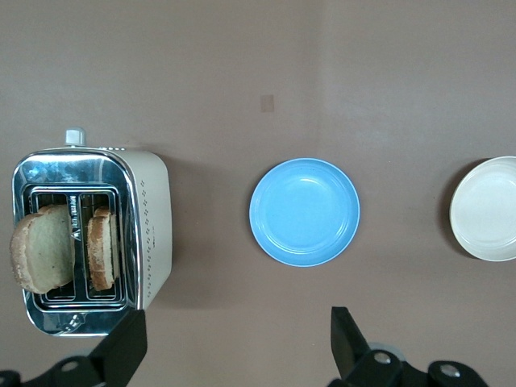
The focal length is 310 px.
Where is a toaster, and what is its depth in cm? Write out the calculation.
Location: (83, 177)
Endpoints: (88, 147), (100, 335)
Size in the image = √((100 − 88)² + (335 − 147)²) = 188 px
Physical size ≈ 24.6 cm
Distance = focal length × physical size / size in the image = 310 × 24.6 / 188 = 40.6 cm
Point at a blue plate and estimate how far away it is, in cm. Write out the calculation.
Location: (305, 205)
Endpoints: (250, 212), (359, 212)
Size in the image = 359 − 250 = 109 px
Physical size ≈ 19.7 cm
Distance = focal length × physical size / size in the image = 310 × 19.7 / 109 = 56.0 cm
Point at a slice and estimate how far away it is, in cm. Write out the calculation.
Location: (42, 257)
Endpoints: (38, 210), (44, 292)
Size in the image = √((44 − 38)² + (292 − 210)²) = 82 px
Physical size ≈ 10.1 cm
Distance = focal length × physical size / size in the image = 310 × 10.1 / 82 = 38.2 cm
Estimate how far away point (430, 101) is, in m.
0.563
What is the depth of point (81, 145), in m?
0.433
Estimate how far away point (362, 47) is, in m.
0.546
